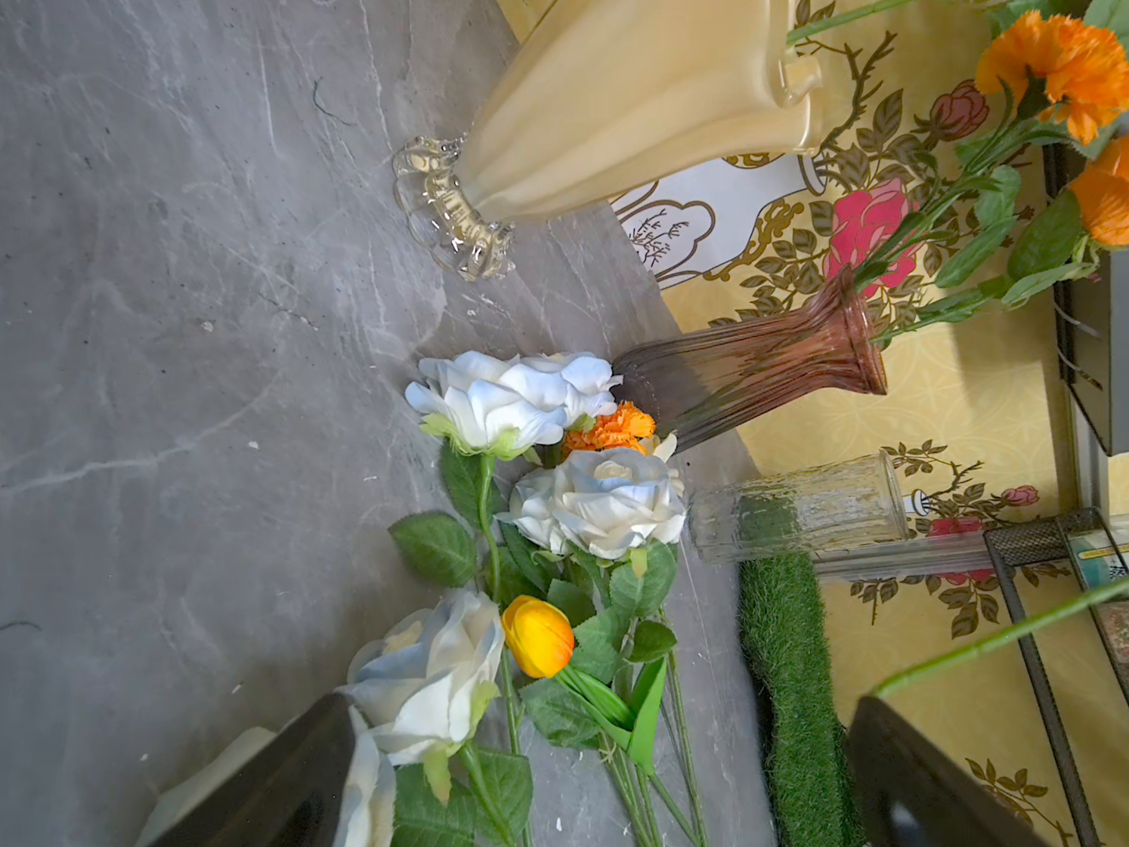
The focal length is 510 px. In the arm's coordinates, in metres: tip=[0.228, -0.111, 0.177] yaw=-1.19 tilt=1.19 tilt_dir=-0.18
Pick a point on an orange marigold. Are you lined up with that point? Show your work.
Orange marigold: at (1059, 48)
Where the gripper would land if lowered vertically: (221, 705)
Offset right in the picture ≈ 0.175 m
Offset up in the picture ≈ 0.277 m
Picture right, in the arm's axes = (cos(yaw), sin(yaw)) = (cos(-1.19), sin(-1.19)) = (0.372, -0.928)
Picture up, in the arm's axes = (-sin(yaw), cos(yaw)) = (0.928, 0.372)
Move = offset right × picture right + offset up × picture up = 0.175 × (0.372, -0.928) + 0.277 × (0.928, 0.372) = (0.322, -0.059) m
Target = tip + move = (0.228, -0.111) + (0.322, -0.059) = (0.550, -0.170) m
Distance to move = √(0.322² + (-0.059)²) = 0.327 m
Lined up (within 0.02 m)? 0.327 ≥ 0.02, so no
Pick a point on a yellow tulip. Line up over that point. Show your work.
Yellow tulip: at (536, 625)
Where the gripper would land if lowered vertically: (221, 705)
Offset right in the picture ≈ 0.122 m
Offset up in the picture ≈ 0.034 m
Picture right, in the arm's axes = (cos(yaw), sin(yaw)) = (cos(-1.19), sin(-1.19)) = (0.372, -0.928)
Picture up, in the arm's axes = (-sin(yaw), cos(yaw)) = (0.928, 0.372)
Move = offset right × picture right + offset up × picture up = 0.122 × (0.372, -0.928) + 0.034 × (0.928, 0.372) = (0.077, -0.101) m
Target = tip + move = (0.228, -0.111) + (0.077, -0.101) = (0.305, -0.212) m
Distance to move = √(0.077² + (-0.101)²) = 0.127 m
Lined up before the move (within 0.02 m)? 0.127 ≥ 0.02, so no
